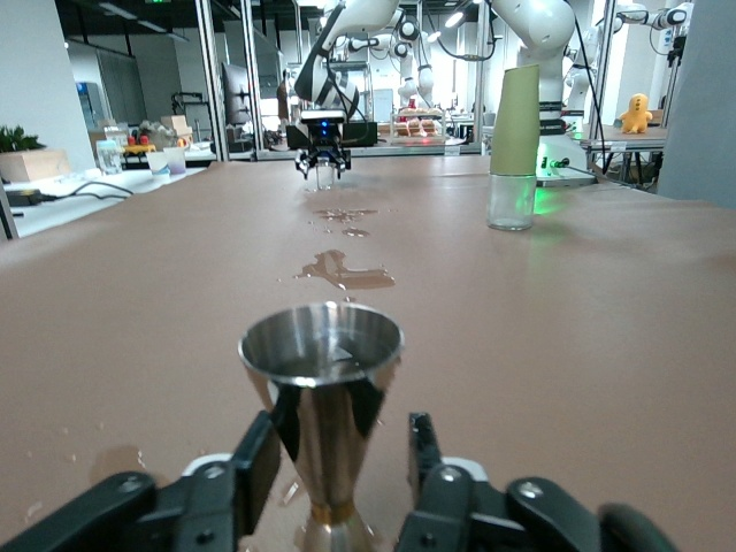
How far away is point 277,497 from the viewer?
8.79 inches

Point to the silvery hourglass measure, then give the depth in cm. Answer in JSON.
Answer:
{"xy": [322, 380], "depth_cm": 11.1}

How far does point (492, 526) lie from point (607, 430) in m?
0.195

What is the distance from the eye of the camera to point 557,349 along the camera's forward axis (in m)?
0.350

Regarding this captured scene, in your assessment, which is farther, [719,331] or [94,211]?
[94,211]

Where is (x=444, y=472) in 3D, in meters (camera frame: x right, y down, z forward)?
(0.019, 0.050, 0.116)

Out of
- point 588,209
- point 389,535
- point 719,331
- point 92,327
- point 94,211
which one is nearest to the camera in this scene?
point 389,535

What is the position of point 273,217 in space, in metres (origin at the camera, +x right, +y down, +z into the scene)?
(-0.183, -0.117, 0.827)

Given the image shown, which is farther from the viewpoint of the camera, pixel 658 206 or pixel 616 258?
pixel 658 206

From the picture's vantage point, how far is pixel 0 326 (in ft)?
1.371

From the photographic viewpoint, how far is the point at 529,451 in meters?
0.248

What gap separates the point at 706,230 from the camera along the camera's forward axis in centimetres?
65.8

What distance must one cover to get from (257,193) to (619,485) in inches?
39.40

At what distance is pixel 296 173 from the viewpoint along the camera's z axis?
141.3 centimetres

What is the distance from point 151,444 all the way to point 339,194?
82.8cm

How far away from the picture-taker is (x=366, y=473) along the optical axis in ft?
0.777

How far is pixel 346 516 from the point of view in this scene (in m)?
0.149

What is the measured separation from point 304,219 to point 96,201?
63.4 centimetres
